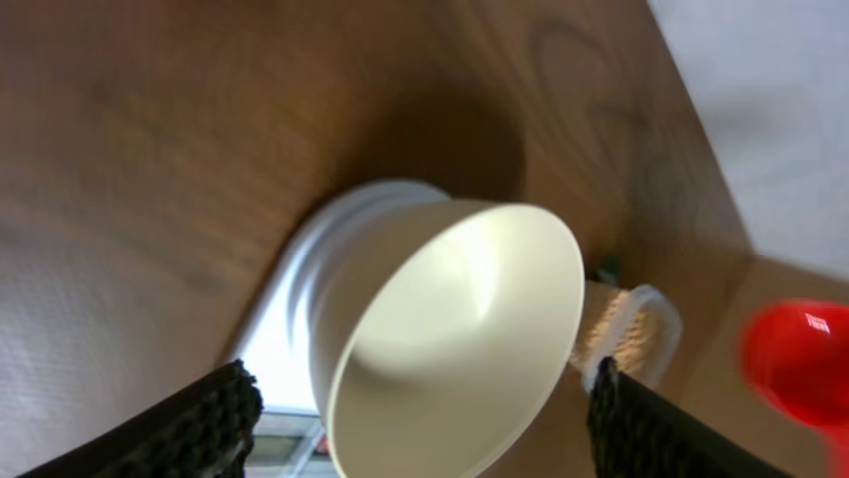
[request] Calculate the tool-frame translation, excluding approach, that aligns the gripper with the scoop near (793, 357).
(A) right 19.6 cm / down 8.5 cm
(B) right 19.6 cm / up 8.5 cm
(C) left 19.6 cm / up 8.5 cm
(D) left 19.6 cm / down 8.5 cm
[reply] A
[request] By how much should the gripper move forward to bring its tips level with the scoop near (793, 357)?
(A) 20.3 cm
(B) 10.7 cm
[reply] B
